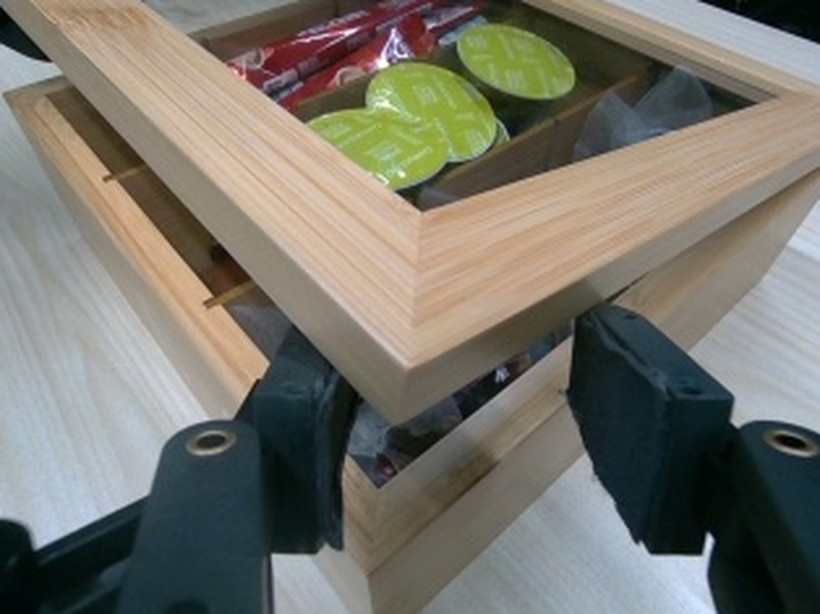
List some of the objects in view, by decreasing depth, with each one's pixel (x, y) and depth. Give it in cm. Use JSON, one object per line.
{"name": "green coffee pod", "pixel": [513, 61], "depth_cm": 23.9}
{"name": "green coffee pod", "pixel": [434, 95], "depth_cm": 22.6}
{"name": "green coffee pod", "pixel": [398, 152], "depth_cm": 18.2}

